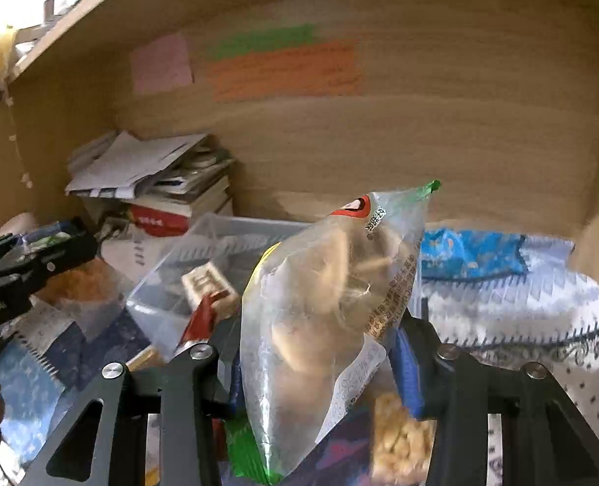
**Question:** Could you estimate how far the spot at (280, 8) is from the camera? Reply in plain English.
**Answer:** Somewhere near 279 mm.

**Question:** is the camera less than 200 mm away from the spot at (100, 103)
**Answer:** No.

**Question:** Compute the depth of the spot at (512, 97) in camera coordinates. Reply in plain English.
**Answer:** Roughly 240 mm.

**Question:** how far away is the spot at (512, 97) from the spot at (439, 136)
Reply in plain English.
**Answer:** Best guess: 101 mm.

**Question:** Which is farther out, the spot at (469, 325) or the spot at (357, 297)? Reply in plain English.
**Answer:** The spot at (469, 325) is further away.

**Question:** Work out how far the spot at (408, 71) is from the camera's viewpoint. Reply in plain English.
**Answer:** It's 276 mm away.

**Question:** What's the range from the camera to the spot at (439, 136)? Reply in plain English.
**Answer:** That's 304 mm.

